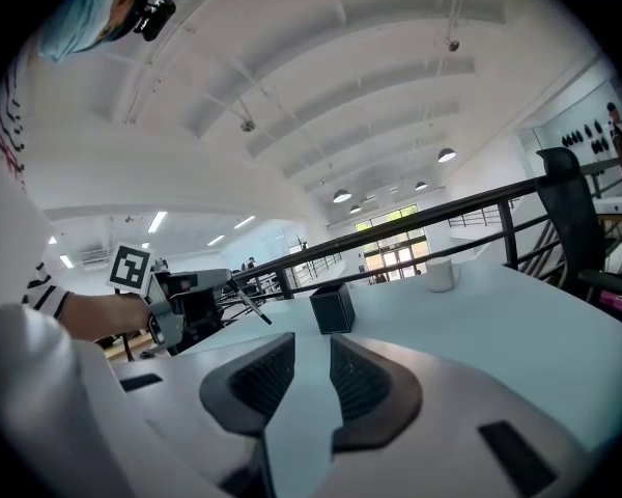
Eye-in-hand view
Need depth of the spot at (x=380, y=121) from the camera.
140 in
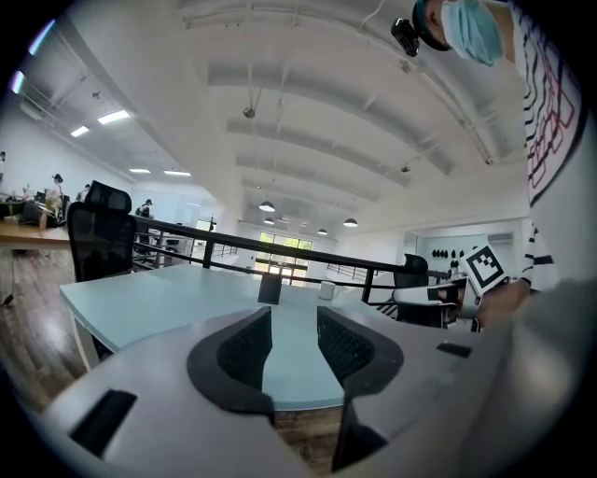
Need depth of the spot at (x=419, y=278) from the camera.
45 in
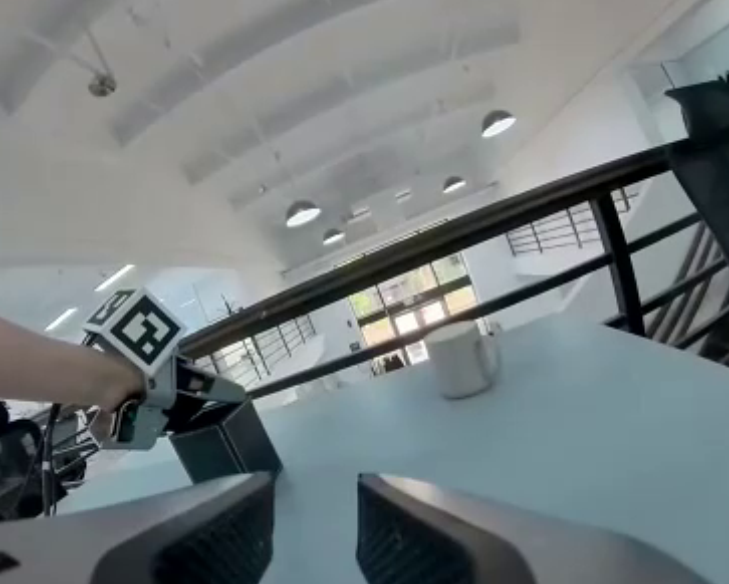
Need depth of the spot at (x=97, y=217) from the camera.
96 in
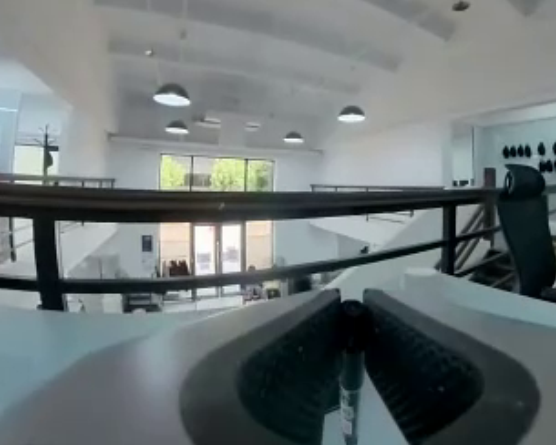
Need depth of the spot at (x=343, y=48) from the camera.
180 in
